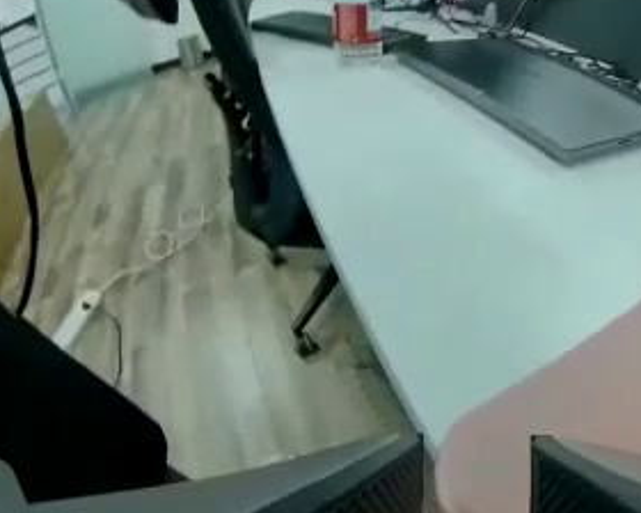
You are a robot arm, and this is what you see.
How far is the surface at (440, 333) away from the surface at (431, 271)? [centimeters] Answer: About 4.1 cm apart.
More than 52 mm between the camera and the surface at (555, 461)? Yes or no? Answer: yes
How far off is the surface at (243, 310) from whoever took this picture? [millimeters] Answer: Somewhere near 1183 mm.
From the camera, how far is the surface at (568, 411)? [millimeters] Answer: 113 mm from the camera.
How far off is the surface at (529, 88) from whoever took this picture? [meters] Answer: I'd estimate 0.325 m.
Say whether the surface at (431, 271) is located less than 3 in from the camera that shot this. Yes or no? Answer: no
